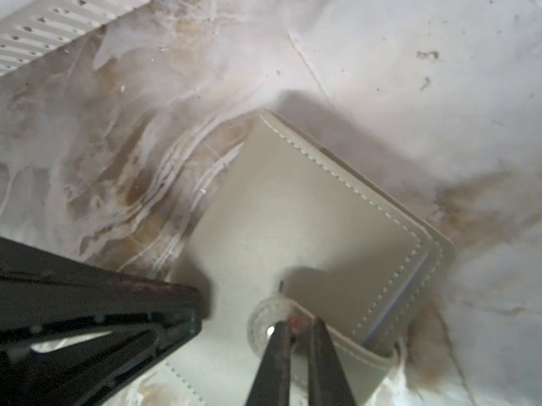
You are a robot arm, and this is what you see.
1. To get the tool pointing straight at the card holder at column 309, row 219, which way do I go and by how much? [centimetres]
Right: 0.3 cm / up: 2.2 cm
2. Depth estimate for the card holder at column 309, row 219, please. [centimetres]
10.9 cm
